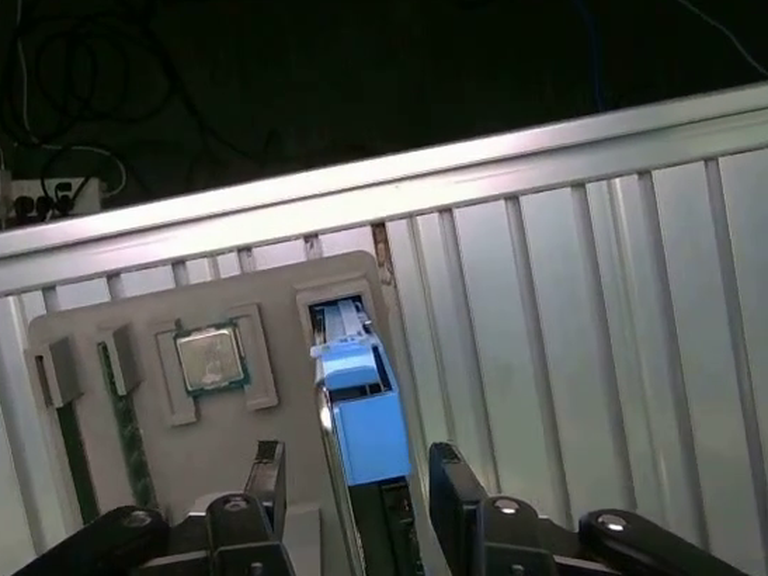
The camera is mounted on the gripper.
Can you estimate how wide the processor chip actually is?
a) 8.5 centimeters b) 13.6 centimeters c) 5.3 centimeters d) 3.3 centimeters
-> d
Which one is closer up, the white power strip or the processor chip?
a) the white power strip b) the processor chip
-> b
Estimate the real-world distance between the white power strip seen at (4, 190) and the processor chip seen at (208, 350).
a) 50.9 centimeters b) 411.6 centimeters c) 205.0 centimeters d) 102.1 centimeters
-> d
